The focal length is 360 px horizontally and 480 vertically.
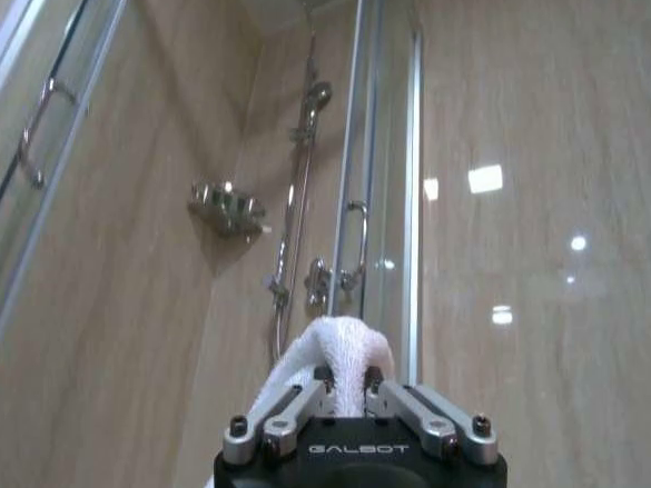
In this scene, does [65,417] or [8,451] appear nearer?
[8,451]

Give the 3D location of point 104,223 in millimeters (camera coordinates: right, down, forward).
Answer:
(-691, -46, 1128)

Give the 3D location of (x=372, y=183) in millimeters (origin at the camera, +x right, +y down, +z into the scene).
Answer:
(110, -107, 864)

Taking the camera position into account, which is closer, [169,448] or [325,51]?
[169,448]

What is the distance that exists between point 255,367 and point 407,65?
3.316ft

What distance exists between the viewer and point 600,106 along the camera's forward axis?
3.566 ft

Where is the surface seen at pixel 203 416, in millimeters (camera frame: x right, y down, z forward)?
(-445, 469, 1297)

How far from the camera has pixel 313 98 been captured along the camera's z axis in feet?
5.285

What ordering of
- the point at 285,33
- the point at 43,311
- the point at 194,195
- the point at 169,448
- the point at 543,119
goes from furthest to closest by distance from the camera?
1. the point at 285,33
2. the point at 194,195
3. the point at 169,448
4. the point at 543,119
5. the point at 43,311

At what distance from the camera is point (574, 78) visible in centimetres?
115.5

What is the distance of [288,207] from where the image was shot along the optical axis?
4.856 ft

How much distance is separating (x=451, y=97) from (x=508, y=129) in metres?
0.233

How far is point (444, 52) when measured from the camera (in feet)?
4.656

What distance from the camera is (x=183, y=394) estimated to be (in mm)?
1336

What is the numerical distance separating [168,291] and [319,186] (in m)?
0.646

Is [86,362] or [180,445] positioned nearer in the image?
[86,362]

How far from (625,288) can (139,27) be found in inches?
63.94

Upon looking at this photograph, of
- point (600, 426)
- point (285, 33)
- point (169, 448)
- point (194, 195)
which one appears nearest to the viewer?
point (600, 426)

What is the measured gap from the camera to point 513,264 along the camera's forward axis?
1.039 metres

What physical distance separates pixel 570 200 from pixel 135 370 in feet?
4.588

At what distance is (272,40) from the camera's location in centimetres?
197.1

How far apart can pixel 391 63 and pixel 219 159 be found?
833 mm

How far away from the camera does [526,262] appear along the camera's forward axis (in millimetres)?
1024
